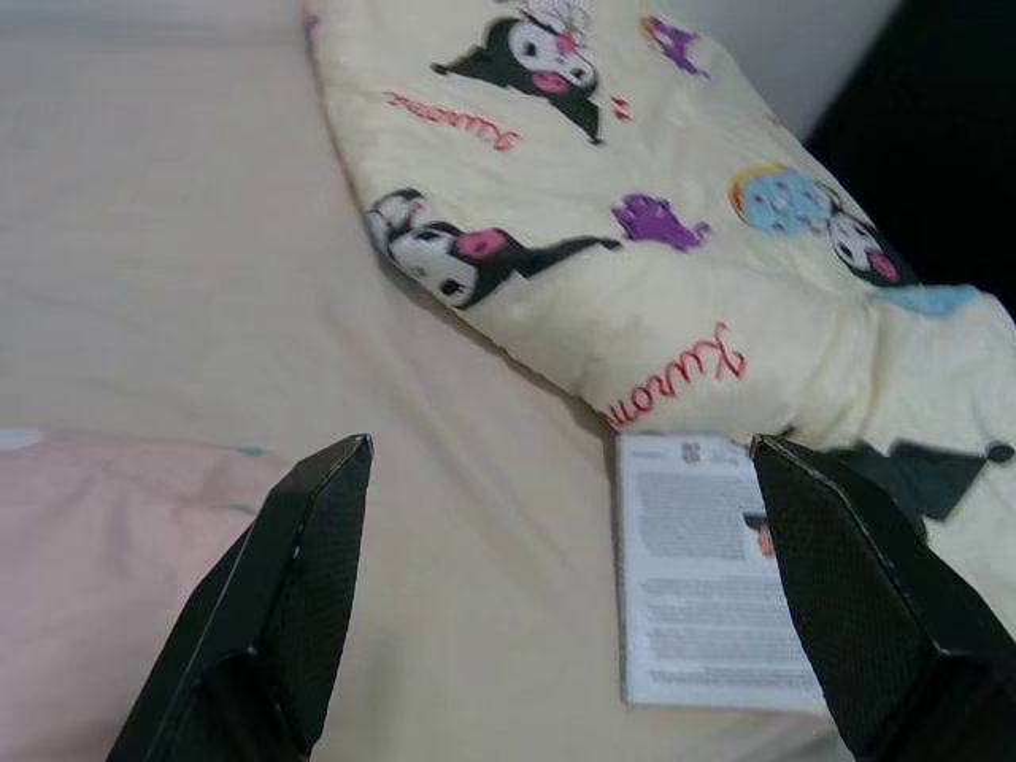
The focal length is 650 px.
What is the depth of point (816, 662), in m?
0.092
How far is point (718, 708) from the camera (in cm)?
46.1
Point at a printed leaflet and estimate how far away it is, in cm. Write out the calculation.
Location: (699, 570)
Edge pixels: (718, 436), (725, 708)
Span in pixels = √((725 − 718)² + (708 − 436)²) = 272 px
True span ≈ 20.5 cm
Distance from the camera = focal length × true span ÷ span in pixels = 650 × 20.5 ÷ 272 = 49.0 cm
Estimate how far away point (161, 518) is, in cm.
35.0
